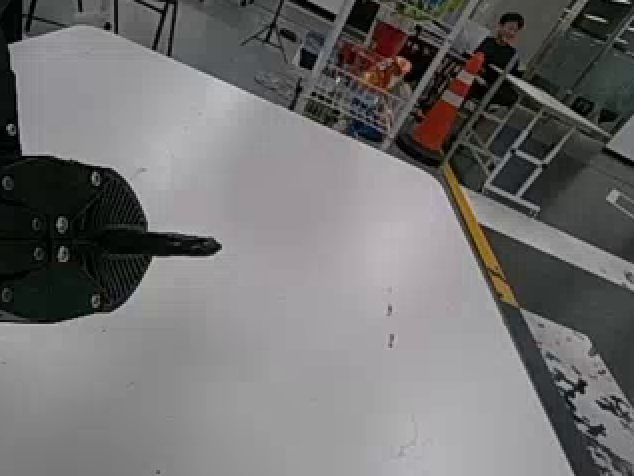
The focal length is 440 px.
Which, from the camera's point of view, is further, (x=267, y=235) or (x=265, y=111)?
(x=265, y=111)

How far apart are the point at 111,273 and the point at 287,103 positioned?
121.19 inches

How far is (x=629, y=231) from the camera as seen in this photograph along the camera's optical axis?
438.8 cm

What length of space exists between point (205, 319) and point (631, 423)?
2.109 metres

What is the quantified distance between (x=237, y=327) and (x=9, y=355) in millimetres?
132

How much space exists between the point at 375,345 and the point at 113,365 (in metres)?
0.192

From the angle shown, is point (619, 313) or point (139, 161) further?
point (619, 313)

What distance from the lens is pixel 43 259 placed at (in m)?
0.146

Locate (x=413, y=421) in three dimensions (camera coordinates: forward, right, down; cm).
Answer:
(29.7, 6.4, 12.3)

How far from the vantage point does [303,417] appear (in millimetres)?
260

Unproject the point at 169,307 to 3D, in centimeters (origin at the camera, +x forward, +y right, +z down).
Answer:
(27.9, -9.7, 4.5)

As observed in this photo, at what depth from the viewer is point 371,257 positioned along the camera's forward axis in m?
0.442

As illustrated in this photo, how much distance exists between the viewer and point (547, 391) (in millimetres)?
1723

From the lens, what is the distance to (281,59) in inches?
157.22

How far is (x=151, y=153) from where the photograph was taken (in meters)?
0.412

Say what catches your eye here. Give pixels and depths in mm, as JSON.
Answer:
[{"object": "handle", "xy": [185, 245], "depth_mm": 176}]

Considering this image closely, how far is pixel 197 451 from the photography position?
21.6 centimetres

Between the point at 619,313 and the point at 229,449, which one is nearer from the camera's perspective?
the point at 229,449
